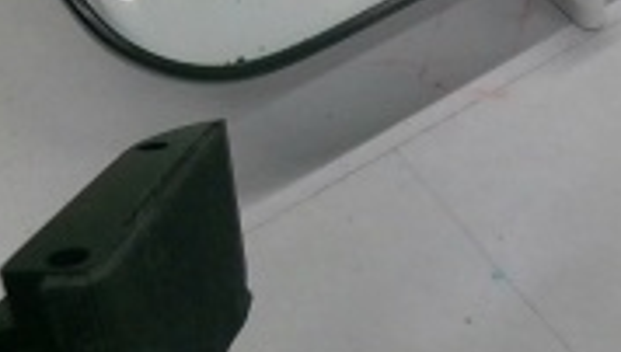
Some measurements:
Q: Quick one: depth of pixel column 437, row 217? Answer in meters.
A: It's about 0.18 m away.
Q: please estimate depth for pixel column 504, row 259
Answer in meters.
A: 0.17 m from the camera.
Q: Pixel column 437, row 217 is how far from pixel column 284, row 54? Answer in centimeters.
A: It comes to 5 cm.
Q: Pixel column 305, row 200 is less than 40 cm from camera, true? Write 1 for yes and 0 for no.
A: 1
